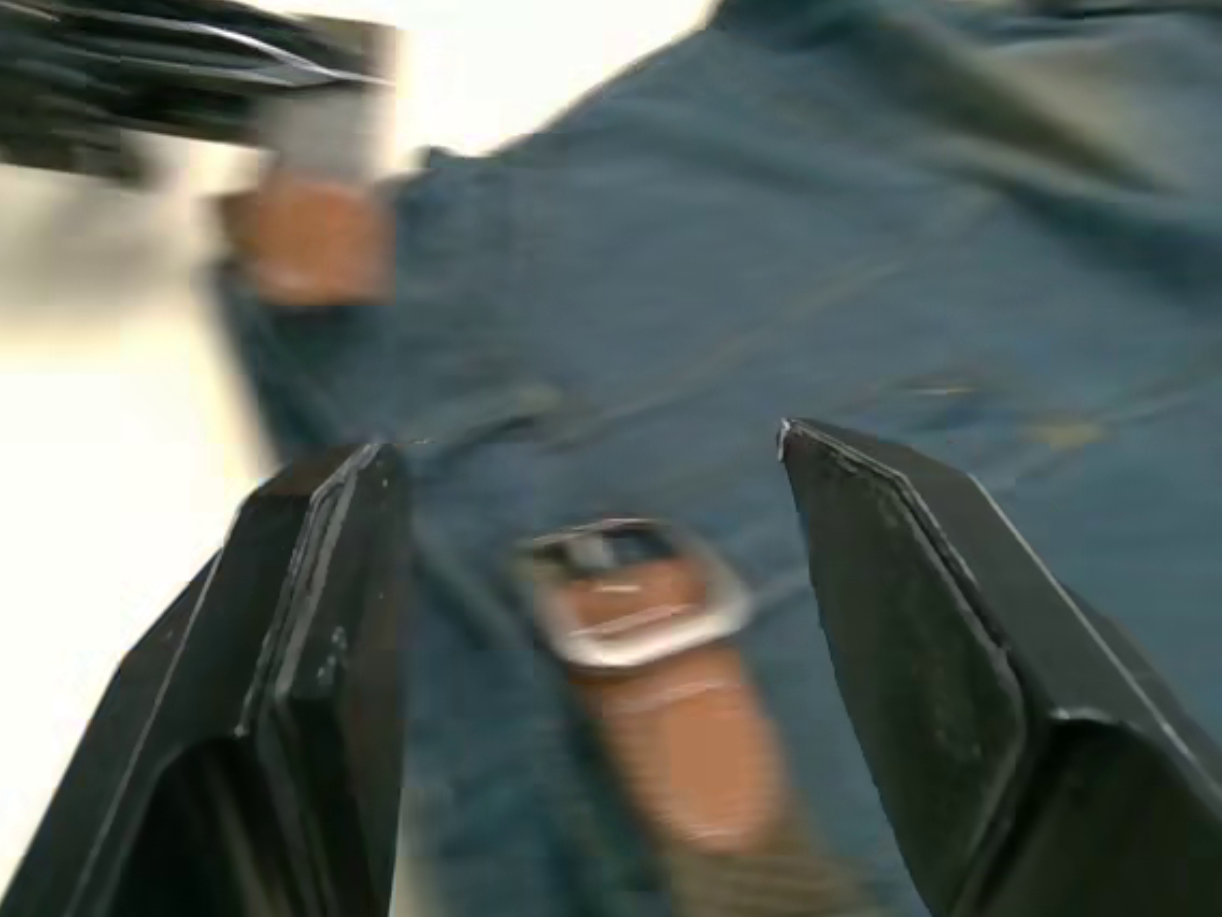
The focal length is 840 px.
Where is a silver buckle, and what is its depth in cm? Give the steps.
Position in the image: (584, 547)
Opposite edges: (538, 619), (720, 558)
Apparent size = sqrt((720 - 538)^2 + (619 - 558)^2) = 192 px
Actual size: about 4.4 cm
Depth = focal length * actual size / apparent size = 840 * 4.4 / 192 = 19.3 cm
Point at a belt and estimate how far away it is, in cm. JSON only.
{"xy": [635, 603], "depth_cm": 18.1}
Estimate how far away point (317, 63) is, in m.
0.23
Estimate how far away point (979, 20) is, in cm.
38.1
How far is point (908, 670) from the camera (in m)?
0.07
